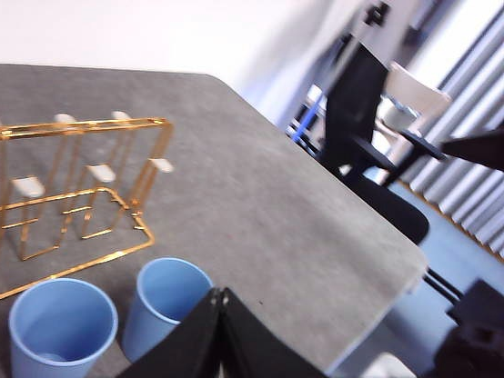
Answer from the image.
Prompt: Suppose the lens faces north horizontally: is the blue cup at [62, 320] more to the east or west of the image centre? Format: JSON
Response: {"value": "west"}

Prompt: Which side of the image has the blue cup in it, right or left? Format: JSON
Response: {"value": "left"}

